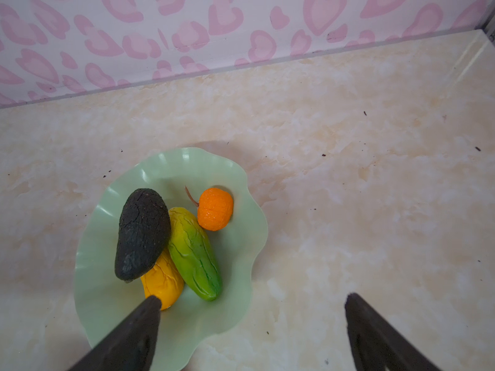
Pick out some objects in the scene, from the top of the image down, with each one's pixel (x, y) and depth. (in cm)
1. orange fruit: [215, 209], 25.1 cm
2. green mango: [190, 250], 24.0 cm
3. yellow mango: [164, 281], 23.6 cm

